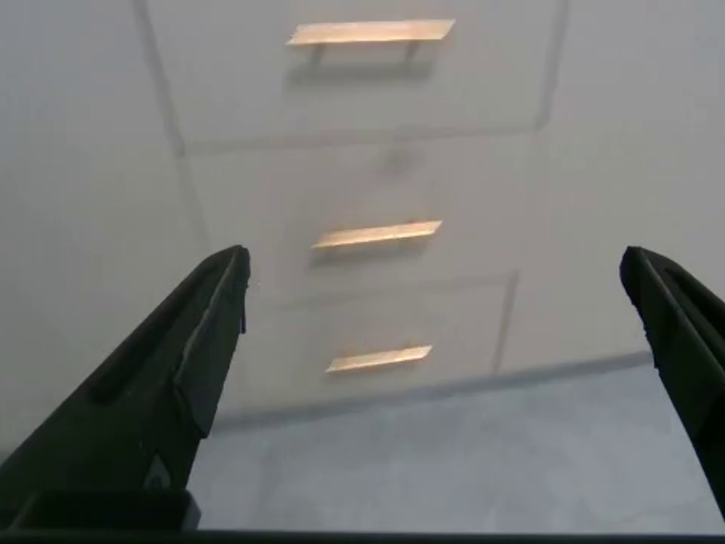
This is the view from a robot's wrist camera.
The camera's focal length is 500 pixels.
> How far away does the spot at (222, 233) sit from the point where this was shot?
It's about 623 mm away.
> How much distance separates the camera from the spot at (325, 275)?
694 mm from the camera.
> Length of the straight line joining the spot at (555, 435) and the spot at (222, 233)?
Approximately 636 mm.
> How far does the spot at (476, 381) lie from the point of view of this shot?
Estimated at 914 mm.
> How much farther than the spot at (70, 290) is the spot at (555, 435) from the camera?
The spot at (555, 435) is 184 mm farther back.
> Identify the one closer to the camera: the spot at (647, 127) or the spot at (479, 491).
the spot at (647, 127)
